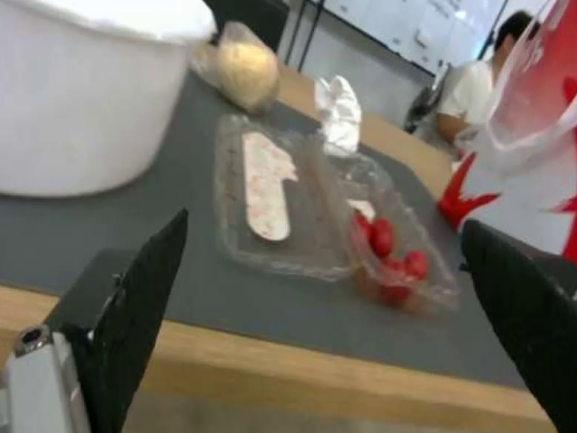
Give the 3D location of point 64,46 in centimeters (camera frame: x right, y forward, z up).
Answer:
(-9.9, 15.9, 5.6)

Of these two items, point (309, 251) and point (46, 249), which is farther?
point (309, 251)

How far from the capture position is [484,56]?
10.031ft

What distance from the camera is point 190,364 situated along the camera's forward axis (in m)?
0.181

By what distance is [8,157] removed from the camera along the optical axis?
17.7 centimetres

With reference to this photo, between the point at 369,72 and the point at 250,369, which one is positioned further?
the point at 369,72

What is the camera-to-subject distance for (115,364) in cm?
8.3

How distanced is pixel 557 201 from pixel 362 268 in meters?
0.233

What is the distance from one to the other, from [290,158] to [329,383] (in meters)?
0.214

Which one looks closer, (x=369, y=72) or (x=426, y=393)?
(x=426, y=393)

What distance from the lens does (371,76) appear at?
3159 mm

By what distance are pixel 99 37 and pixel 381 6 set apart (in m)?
2.922

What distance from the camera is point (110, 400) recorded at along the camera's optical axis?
0.080m

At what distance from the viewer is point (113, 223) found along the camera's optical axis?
0.706ft

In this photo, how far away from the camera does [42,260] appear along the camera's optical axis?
0.177m

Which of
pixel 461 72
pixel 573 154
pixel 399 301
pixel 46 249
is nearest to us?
pixel 46 249

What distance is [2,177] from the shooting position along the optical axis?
0.182 m

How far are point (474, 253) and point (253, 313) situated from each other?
13.6cm

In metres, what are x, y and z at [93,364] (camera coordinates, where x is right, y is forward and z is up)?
(-0.041, 0.075, -0.023)

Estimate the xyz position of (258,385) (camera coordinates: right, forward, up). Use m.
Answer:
(-0.017, 0.197, -0.071)

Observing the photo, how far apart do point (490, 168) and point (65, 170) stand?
1.530ft

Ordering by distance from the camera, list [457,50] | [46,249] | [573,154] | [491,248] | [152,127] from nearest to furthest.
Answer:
1. [491,248]
2. [46,249]
3. [152,127]
4. [573,154]
5. [457,50]

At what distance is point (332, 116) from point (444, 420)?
0.336 metres
